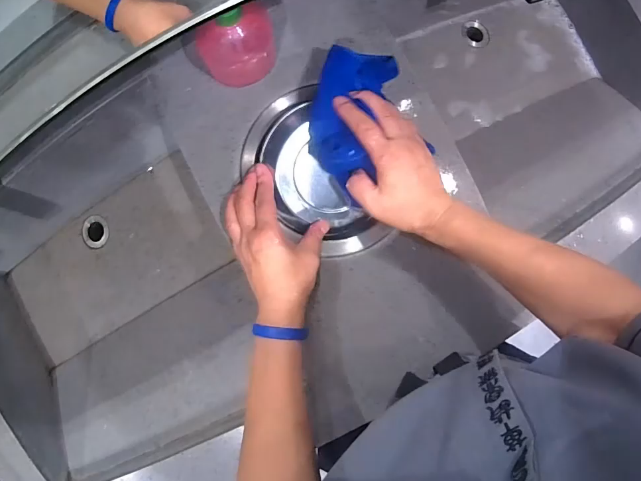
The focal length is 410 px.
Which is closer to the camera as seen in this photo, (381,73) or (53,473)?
(381,73)

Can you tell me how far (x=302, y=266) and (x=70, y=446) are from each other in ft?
1.854

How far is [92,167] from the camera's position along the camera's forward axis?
537 millimetres

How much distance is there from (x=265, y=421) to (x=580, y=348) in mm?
286

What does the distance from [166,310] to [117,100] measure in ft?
1.131

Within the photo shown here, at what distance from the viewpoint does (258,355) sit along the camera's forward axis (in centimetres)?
39.7

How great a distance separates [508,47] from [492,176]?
0.967 ft

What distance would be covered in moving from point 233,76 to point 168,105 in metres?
0.091

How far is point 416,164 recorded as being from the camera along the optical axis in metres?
0.396

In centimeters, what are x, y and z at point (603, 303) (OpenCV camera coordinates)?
(23.9, 5.3, 28.2)

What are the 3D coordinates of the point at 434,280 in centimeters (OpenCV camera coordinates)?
(13.7, 4.8, 47.9)

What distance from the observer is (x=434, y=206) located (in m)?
0.396

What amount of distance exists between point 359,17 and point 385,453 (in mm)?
491

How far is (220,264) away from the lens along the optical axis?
2.197ft

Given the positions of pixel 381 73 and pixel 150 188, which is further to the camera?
pixel 150 188

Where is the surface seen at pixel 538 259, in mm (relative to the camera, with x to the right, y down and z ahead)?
(197, 16, 331)

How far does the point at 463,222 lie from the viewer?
0.378 metres

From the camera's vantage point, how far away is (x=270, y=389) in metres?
0.378

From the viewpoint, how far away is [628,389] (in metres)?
0.167

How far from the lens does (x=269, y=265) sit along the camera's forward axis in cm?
40.8
